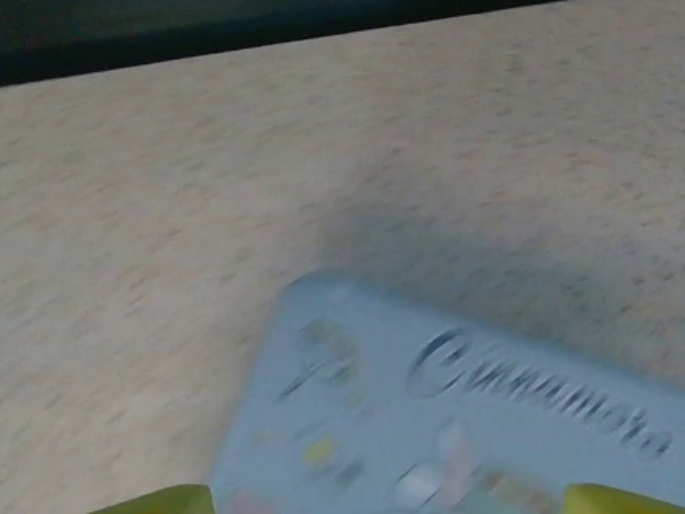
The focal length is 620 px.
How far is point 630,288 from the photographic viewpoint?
0.885 feet

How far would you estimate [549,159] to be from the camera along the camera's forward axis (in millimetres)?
294

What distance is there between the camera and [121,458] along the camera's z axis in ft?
0.859

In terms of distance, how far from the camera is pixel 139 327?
0.921 ft

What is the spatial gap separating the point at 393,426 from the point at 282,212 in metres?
0.139

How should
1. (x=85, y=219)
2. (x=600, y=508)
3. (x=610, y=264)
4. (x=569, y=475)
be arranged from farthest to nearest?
(x=85, y=219) → (x=610, y=264) → (x=569, y=475) → (x=600, y=508)

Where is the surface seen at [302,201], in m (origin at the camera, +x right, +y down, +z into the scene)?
(-0.019, -0.026, 0.295)

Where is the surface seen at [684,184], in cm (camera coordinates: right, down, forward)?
(16.3, -3.5, 28.4)

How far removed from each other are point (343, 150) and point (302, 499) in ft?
0.574

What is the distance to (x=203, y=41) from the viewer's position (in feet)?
1.101

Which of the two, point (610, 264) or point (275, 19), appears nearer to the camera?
point (610, 264)

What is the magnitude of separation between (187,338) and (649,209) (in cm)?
22.1

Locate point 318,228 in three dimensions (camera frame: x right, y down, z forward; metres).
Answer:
(-0.011, -0.013, 0.290)

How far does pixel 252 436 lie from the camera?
187 mm

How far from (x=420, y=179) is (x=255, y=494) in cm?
16.9

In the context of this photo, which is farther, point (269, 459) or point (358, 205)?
point (358, 205)

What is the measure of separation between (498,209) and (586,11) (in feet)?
0.408

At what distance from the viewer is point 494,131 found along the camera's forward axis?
30.1 cm

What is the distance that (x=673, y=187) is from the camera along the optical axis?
0.933ft

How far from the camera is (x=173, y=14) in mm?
318

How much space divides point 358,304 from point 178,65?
0.193 meters

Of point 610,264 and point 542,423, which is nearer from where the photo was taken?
point 542,423

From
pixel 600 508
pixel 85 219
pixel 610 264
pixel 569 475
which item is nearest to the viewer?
pixel 600 508
